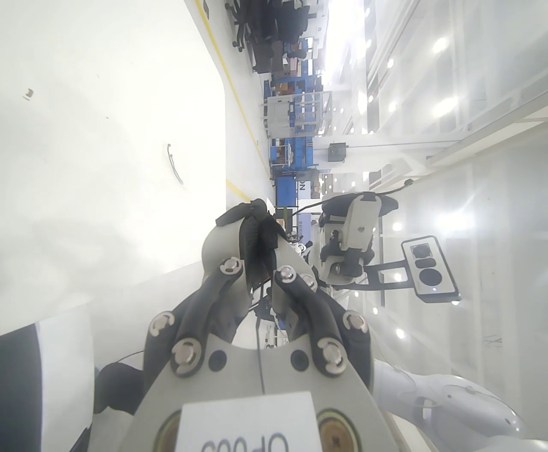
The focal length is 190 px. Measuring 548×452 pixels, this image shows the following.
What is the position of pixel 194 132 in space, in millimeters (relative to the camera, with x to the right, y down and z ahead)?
(-169, -223, 466)

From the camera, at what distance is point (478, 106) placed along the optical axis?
11.413ft

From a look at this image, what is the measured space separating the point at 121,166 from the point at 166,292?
1.381 metres

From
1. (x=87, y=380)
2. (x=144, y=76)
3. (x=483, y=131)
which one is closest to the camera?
(x=144, y=76)

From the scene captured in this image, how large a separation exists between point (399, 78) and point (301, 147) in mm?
2776

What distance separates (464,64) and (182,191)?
581.3 centimetres

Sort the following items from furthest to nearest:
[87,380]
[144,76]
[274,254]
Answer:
[87,380]
[144,76]
[274,254]

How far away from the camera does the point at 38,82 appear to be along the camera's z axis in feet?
0.596

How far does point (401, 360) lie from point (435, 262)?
266.19 inches

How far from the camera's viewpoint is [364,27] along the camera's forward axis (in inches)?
191.53

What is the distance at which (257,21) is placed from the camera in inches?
111.18

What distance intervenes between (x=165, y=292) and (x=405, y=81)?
656.0 cm

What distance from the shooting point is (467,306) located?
3.735 m

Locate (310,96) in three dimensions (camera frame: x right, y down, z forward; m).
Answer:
(1.206, -3.265, 4.888)

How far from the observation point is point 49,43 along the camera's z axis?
0.623 feet

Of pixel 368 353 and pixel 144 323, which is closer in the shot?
pixel 368 353

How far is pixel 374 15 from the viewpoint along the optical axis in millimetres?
4711

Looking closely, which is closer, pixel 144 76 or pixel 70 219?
pixel 70 219

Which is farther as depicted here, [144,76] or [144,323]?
[144,323]

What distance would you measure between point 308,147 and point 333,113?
1317 mm

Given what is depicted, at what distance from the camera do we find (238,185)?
314.2 centimetres

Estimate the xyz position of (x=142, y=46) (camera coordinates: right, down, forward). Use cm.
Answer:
(-19.5, -28.7, 30.7)

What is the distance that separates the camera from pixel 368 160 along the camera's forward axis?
533.7cm
